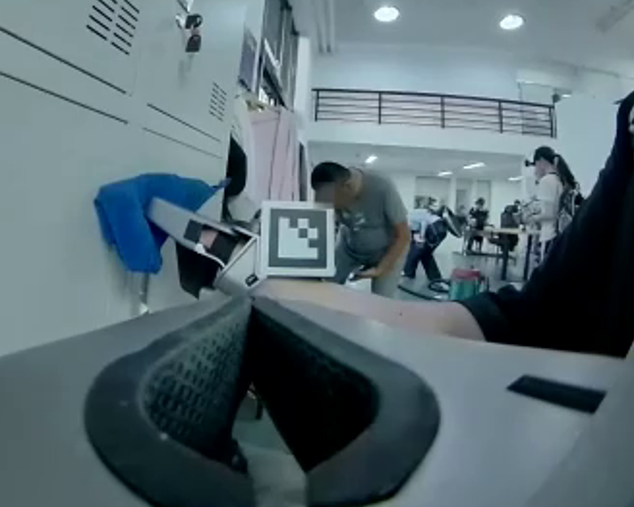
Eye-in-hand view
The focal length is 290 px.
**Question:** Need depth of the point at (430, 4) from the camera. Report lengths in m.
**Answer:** Estimated at 3.67 m.

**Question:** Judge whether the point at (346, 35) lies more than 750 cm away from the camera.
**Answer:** No.

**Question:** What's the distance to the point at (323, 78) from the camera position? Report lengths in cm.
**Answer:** 460 cm.

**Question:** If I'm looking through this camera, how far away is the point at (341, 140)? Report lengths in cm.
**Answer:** The point at (341, 140) sits about 489 cm away.

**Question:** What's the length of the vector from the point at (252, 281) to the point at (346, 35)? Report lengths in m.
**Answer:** It's about 5.94 m.

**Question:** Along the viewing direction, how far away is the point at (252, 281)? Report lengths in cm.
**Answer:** I'd estimate 25 cm.

